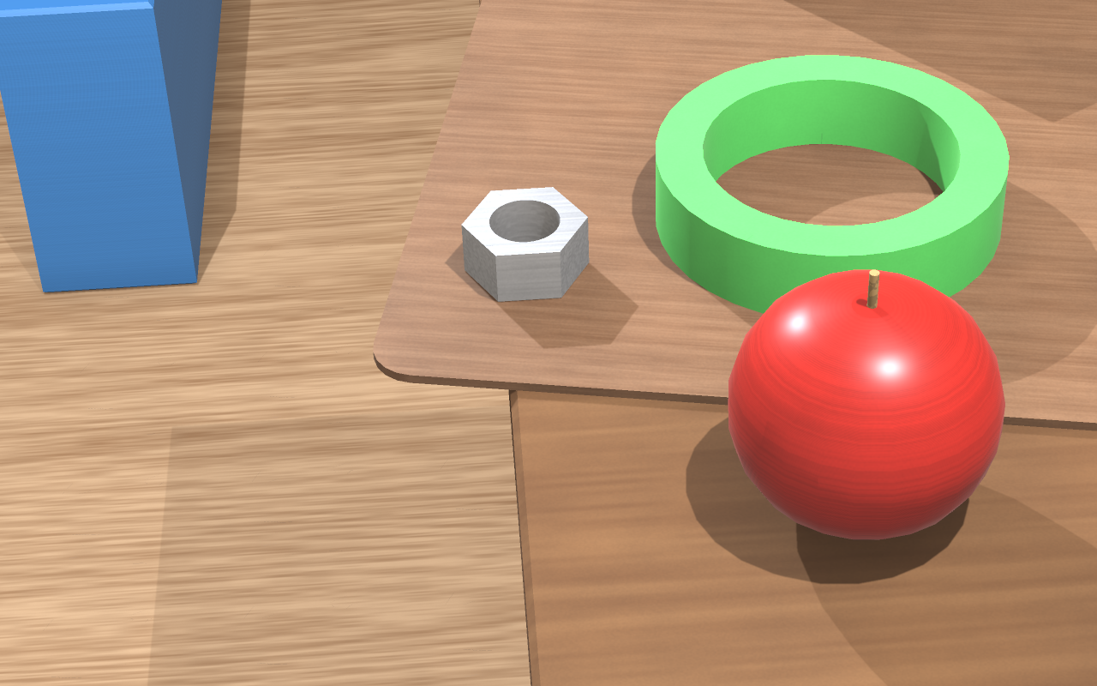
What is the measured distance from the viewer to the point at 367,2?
242.9 centimetres

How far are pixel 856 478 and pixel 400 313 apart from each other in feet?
0.550

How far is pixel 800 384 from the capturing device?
1.866 feet

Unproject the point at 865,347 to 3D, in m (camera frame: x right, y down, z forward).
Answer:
(0.077, 0.001, 0.567)

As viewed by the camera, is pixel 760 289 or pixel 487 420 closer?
pixel 760 289

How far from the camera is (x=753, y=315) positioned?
2.208ft

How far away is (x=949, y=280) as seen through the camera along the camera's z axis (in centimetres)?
67.2

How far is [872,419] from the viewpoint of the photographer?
562mm

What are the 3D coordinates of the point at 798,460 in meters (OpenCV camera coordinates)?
(0.061, 0.029, 0.571)

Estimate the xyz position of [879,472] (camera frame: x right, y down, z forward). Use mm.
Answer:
(80, 31, 566)

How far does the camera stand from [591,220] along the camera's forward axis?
71.1 centimetres

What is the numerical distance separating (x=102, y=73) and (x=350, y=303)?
0.293 meters

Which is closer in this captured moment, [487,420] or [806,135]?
[806,135]

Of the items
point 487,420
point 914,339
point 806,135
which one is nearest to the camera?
point 914,339

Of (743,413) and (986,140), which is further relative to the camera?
(986,140)

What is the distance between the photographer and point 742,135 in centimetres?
72.6

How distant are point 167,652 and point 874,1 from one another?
1057 millimetres

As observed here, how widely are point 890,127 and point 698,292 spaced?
93 mm

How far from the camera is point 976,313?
670 mm

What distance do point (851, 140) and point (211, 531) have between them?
3.815 feet

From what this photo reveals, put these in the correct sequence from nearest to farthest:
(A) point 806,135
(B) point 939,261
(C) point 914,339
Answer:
(C) point 914,339, (B) point 939,261, (A) point 806,135

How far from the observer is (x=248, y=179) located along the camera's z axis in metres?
2.188

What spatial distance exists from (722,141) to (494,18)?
121 mm
